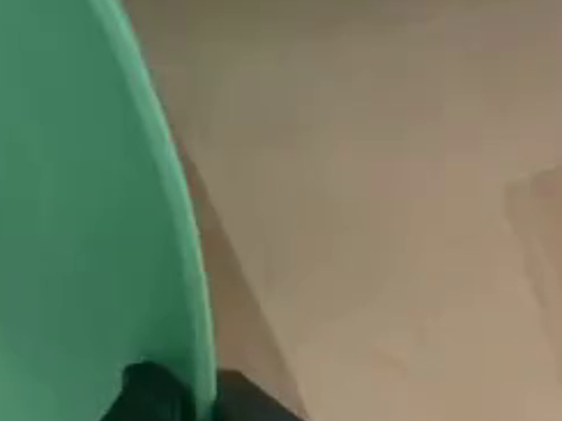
Range to pixel <275, 113>? Answer in a sentence.
It's roughly 118 mm from the lens.

Pixel <93, 8> or pixel <381, 56>, farther from camera? Tell me briefly.
Farther: pixel <381, 56>

What is the direct line distance between pixel <183, 196> and pixel <381, 56>? Answer in a sentence.
It's about 39 mm.

